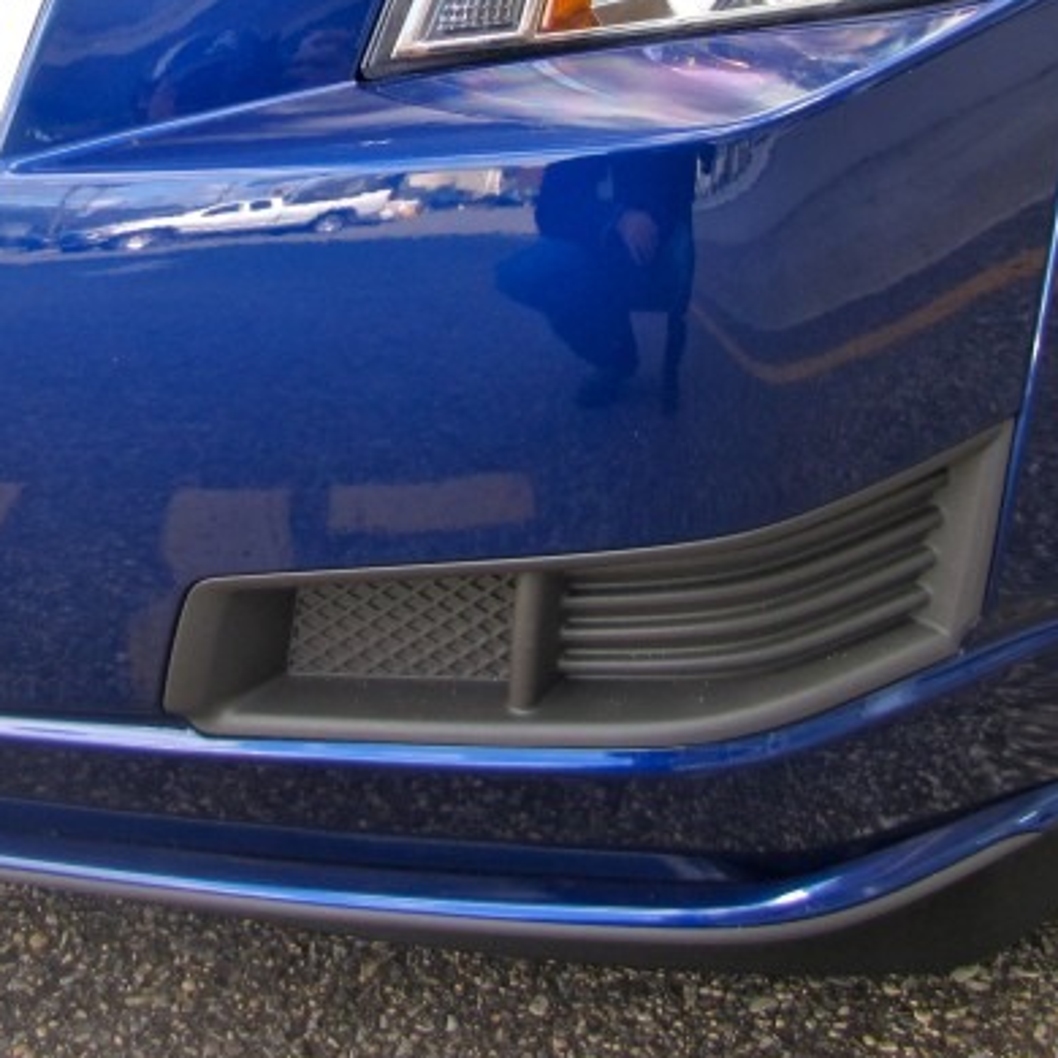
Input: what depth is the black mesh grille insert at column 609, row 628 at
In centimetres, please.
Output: Around 166 cm
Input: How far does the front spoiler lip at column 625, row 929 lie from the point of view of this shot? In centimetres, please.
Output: Around 166 cm
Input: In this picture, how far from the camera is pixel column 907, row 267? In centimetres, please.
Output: Around 159 cm
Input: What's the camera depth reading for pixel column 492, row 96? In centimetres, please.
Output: Around 161 cm
